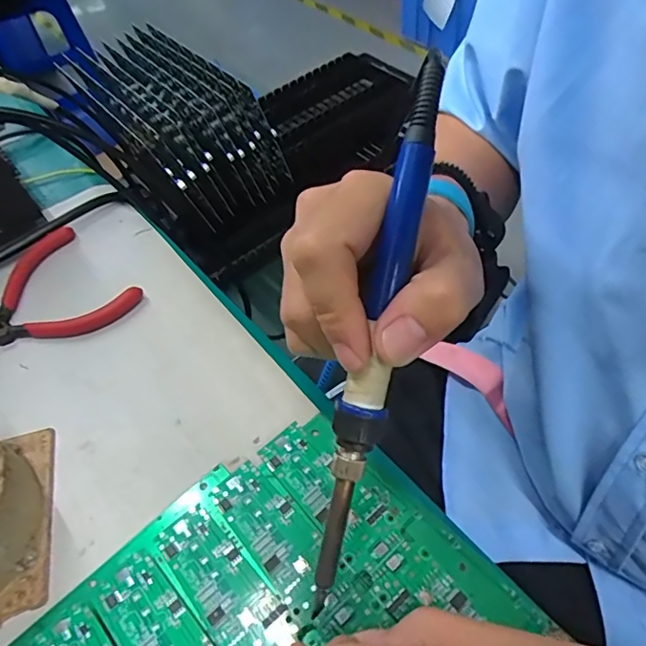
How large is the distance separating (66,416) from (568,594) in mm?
358

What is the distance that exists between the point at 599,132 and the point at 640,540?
0.760ft

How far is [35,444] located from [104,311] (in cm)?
8.4

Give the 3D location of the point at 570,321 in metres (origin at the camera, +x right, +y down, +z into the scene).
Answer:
(0.148, -0.001, 0.319)

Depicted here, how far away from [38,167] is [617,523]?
49.0cm

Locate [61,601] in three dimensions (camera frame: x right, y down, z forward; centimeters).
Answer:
(-11.2, 12.0, 22.9)

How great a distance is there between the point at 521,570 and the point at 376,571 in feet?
0.736

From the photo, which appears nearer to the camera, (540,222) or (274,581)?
(274,581)

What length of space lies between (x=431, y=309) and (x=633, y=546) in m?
0.245

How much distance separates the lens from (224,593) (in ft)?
0.725

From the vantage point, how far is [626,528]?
0.319 m

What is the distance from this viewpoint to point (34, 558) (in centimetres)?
23.9

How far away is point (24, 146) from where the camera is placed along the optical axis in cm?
42.9

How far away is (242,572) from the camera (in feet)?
0.739

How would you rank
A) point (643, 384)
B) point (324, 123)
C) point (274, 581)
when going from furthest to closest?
point (324, 123), point (643, 384), point (274, 581)

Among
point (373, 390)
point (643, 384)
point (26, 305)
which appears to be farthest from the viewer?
point (26, 305)

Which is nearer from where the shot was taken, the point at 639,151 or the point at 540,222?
the point at 639,151

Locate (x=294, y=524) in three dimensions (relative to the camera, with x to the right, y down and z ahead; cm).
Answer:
(-1.2, 8.9, 23.6)

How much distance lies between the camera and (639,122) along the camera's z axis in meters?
0.241

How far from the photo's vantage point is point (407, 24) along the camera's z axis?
6.372 ft

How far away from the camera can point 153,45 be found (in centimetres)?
63.5

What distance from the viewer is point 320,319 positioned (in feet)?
0.625

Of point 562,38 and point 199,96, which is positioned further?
point 199,96
